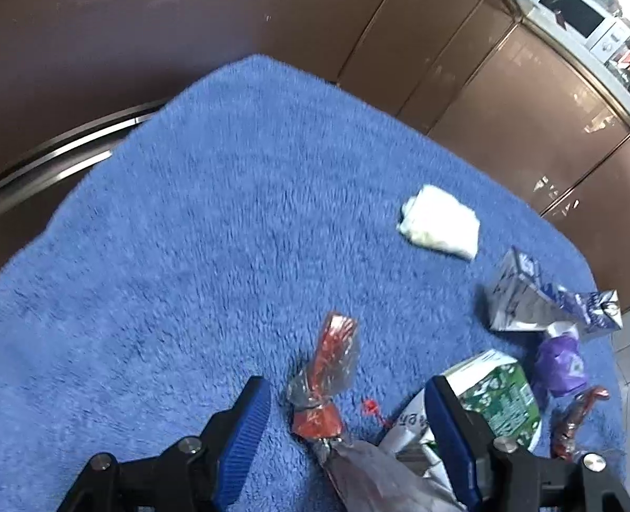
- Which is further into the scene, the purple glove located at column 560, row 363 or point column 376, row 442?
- The purple glove located at column 560, row 363, it's more distant.
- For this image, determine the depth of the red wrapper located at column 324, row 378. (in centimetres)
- Somewhere near 13 cm.
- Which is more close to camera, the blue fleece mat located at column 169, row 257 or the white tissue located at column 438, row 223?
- The blue fleece mat.
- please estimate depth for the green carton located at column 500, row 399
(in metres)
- Roughly 0.15 m from the viewpoint.
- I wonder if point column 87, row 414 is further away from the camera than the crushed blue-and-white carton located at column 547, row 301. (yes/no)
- No
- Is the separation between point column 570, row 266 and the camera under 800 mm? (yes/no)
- Yes
